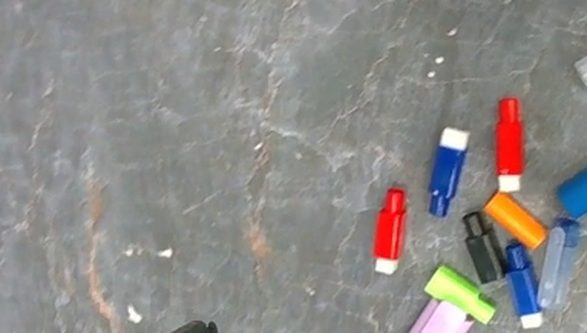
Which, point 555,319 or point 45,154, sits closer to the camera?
point 555,319

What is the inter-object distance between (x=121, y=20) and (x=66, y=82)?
0.05 meters

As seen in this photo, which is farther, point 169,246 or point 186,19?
point 169,246

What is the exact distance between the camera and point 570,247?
0.28 meters

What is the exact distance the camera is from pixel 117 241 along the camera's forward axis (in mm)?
395

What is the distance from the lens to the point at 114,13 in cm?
36.9

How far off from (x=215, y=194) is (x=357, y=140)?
8.5cm

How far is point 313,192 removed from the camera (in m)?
0.34

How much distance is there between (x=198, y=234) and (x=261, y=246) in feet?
0.12

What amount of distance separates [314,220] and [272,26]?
0.10m

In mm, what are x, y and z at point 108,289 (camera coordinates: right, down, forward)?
(-105, 72, 404)

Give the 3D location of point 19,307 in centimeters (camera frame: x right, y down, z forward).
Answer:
(-16.5, 8.8, 43.4)

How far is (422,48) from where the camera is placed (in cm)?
30.7

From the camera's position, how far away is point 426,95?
309 millimetres

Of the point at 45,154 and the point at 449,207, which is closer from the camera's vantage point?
the point at 449,207

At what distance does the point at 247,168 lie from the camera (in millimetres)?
353

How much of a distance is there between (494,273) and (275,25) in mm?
158

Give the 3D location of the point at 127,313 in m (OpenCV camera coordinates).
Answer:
(-0.094, 0.086, 0.401)

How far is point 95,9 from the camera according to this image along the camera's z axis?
37.3 centimetres

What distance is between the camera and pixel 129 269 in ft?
1.30

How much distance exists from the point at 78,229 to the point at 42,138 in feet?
0.17

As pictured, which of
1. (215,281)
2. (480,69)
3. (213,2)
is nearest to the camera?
(480,69)

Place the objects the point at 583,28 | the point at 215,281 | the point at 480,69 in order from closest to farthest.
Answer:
1. the point at 583,28
2. the point at 480,69
3. the point at 215,281
